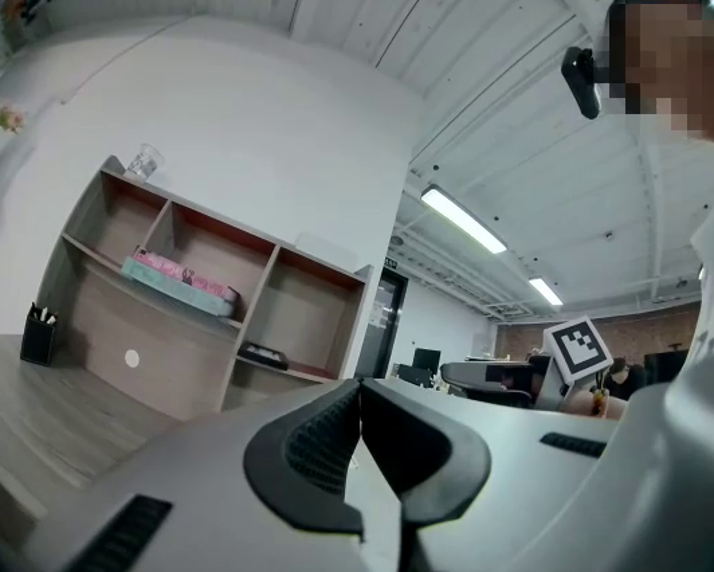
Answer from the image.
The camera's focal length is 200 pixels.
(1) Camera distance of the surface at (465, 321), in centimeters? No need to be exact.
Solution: Roughly 449 cm from the viewpoint.
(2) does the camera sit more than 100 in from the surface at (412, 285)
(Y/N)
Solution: Y.
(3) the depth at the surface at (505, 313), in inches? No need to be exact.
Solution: I'd say 177 in.
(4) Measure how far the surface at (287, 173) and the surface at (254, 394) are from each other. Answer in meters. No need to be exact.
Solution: Estimated: 0.72 m.
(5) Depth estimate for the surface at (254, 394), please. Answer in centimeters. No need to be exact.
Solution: Close to 51 cm.
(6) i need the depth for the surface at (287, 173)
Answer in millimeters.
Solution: The depth is 642 mm.
